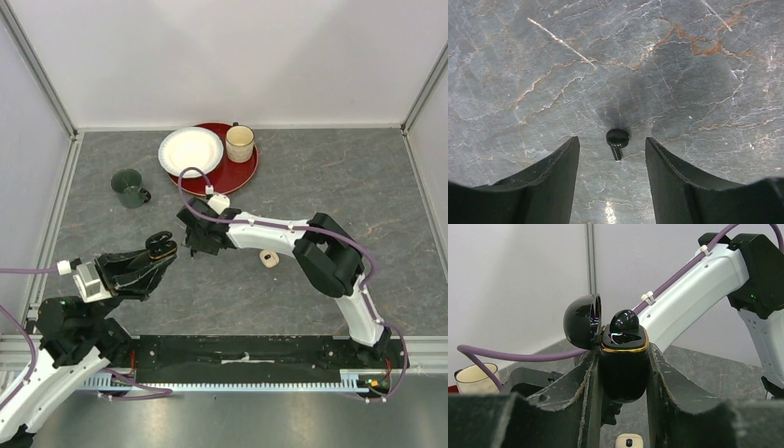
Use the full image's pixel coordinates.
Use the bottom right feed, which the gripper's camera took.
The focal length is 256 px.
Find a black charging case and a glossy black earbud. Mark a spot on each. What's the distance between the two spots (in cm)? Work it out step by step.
Black charging case: at (623, 372), depth ≈ 12.2 cm
Glossy black earbud: at (625, 324), depth ≈ 13.4 cm
Offset across the image ≈ 2.3 cm
Depth offset = 13.4 − 12.2 = 1.2 cm
Straight-line distance = √(offset across the image² + depth offset²) = √(2.3² + 1.2²) = 2.6 cm
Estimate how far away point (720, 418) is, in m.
0.039
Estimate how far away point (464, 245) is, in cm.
66.4
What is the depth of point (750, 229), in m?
0.739
